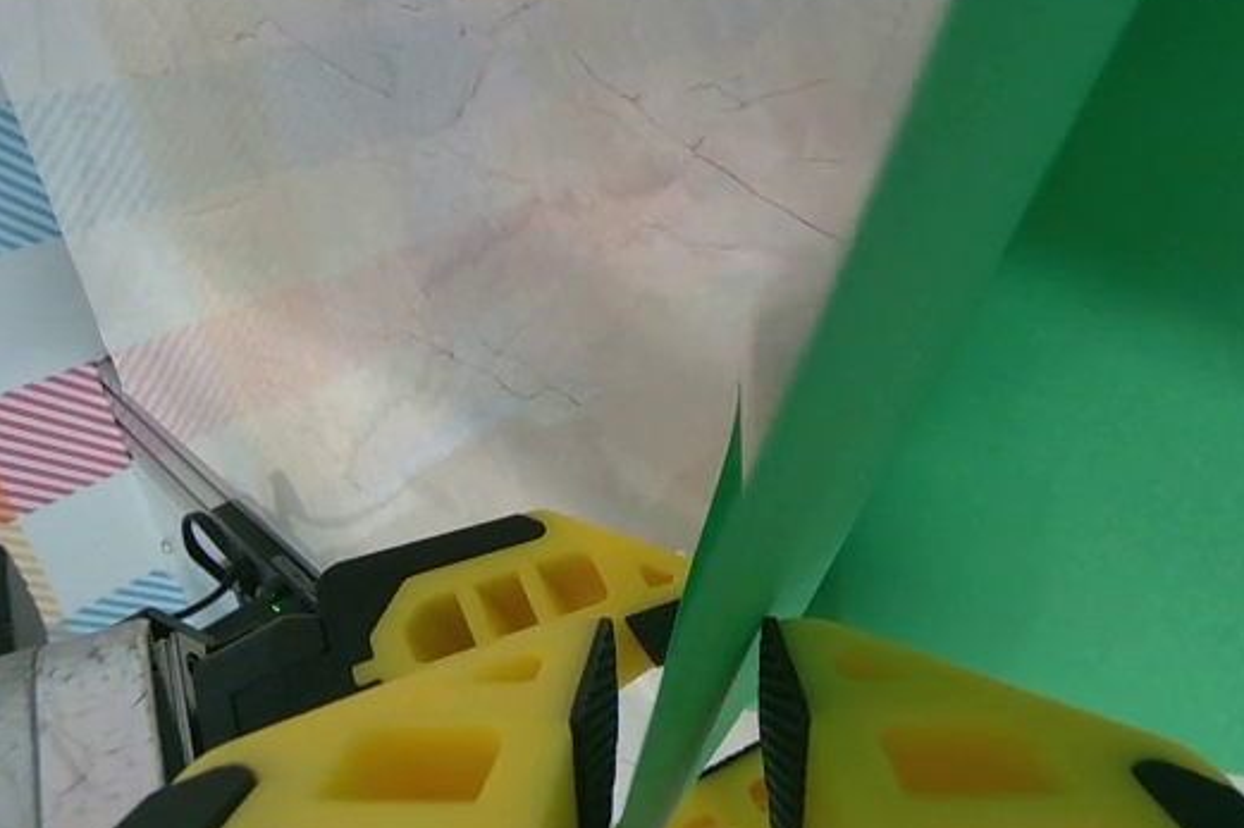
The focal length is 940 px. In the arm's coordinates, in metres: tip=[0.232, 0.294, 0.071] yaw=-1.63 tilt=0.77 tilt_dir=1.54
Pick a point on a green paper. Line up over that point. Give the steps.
Green paper: at (1164, 504)
Where the gripper would land: (973, 426)
Error right in the picture ≈ 0.025 m
Error up in the picture ≈ 0.000 m
Picture right, in the arm's axes = (cos(yaw), sin(yaw)) = (cos(-1.63), sin(-1.63)) = (-0.059, -0.998)
Picture up, in the arm's axes = (-sin(yaw), cos(yaw)) = (0.998, -0.059)
Move = error right * picture right + error up * picture up = 0.025 * (-0.059, -0.998) + 0.000 * (0.998, -0.059) = (-0.001, -0.025) m
Goal = tip + move = (0.232, 0.294) + (-0.001, -0.025) = (0.231, 0.269) m
Length of the move = sqrt((-0.001)^2 + (-0.025)^2) = 0.025 m
Lined up before moving (within 0.02 m)? 0.025 >= 0.02, so no
